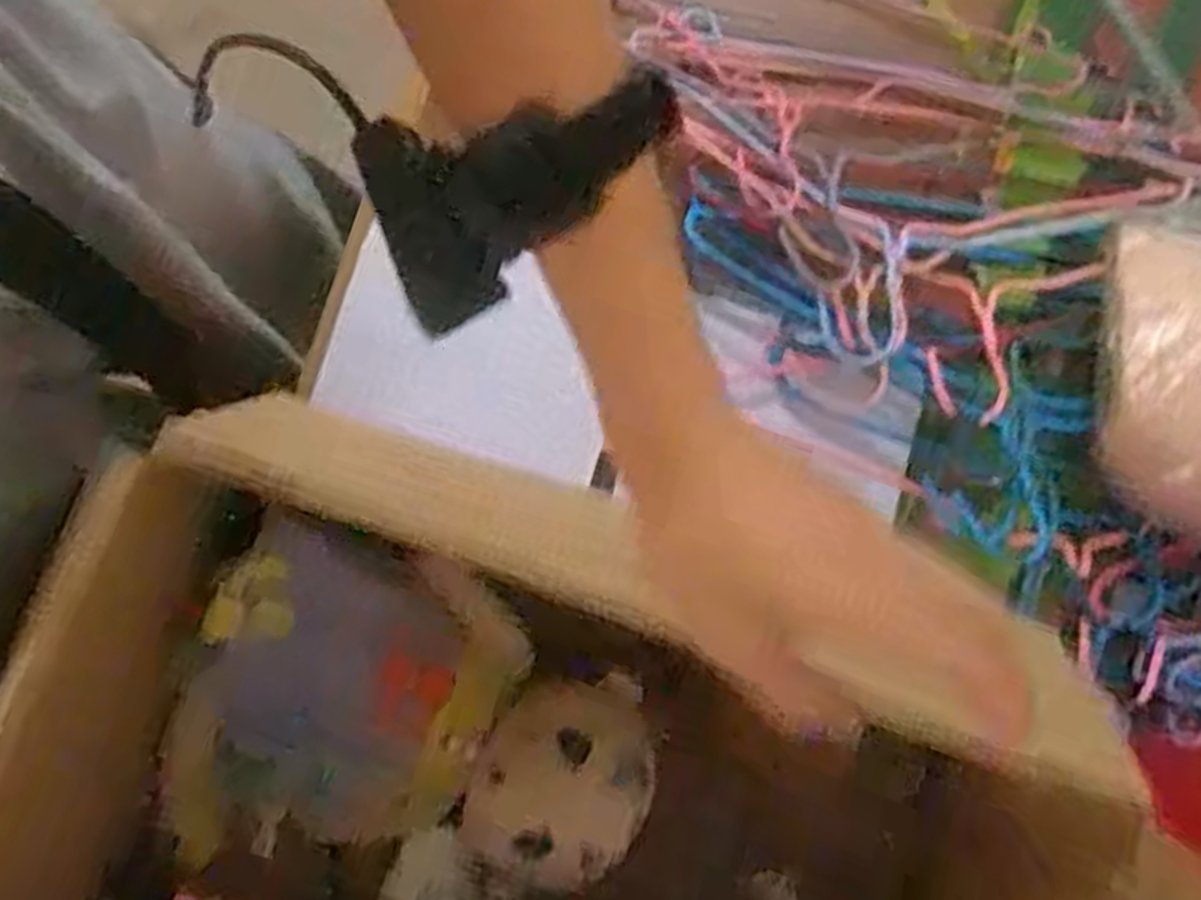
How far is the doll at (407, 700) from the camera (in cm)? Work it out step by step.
Opposite edges: (161, 743), (659, 743)
Actual size: about 26.0 cm
Size in the image = 659 - 161 = 498 px
Focal length: about 1070 px
Depth = focal length * actual size / size in the image = 1070 * 26.0 / 498 = 55.9 cm
